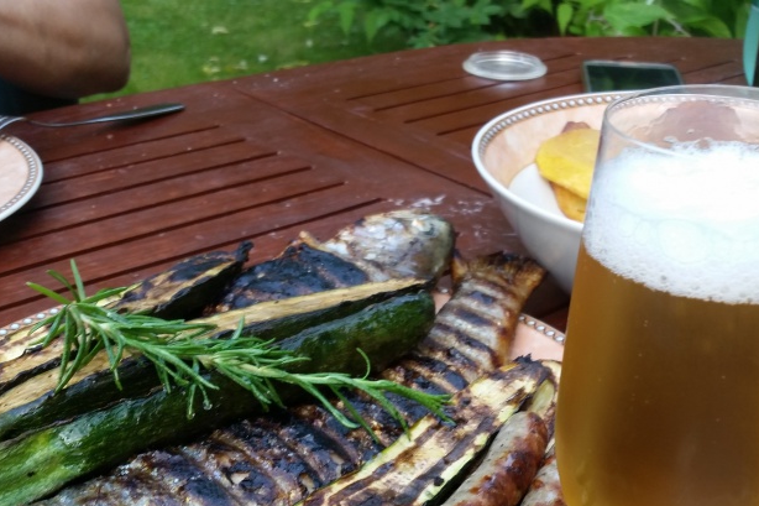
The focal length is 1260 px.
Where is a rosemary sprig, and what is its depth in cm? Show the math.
Position in the image: (203, 355)
Endpoints: (40, 322), (445, 417)
Apparent size = √((445 - 40)² + (417 - 322)²) = 416 px
Physical size ≈ 13.9 cm
Depth = focal length × physical size / apparent size = 1260 × 13.9 / 416 = 42.1 cm
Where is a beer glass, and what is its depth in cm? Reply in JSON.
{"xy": [702, 407], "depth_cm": 30.8}
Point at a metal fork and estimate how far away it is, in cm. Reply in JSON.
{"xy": [1, 121], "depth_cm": 68.6}
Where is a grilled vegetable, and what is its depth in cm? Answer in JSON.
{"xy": [130, 377], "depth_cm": 41.7}
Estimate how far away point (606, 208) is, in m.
0.314
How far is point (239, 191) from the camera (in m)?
0.683
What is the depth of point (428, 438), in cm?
41.3
